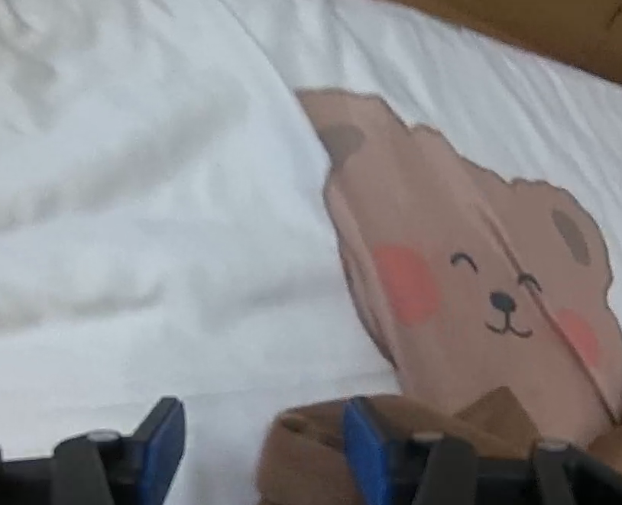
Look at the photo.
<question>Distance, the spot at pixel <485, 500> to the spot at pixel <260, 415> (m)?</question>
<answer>roughly 0.120 meters</answer>
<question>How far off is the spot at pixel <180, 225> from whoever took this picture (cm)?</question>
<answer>roughly 22.3 centimeters</answer>
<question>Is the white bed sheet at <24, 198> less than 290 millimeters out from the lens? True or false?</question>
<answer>true</answer>
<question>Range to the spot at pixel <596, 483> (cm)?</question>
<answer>roughly 8.1 centimeters</answer>
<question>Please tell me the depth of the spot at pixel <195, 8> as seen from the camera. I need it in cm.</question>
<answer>roughly 28.2 centimeters</answer>
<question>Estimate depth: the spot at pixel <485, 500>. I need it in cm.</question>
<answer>roughly 8.8 centimeters</answer>
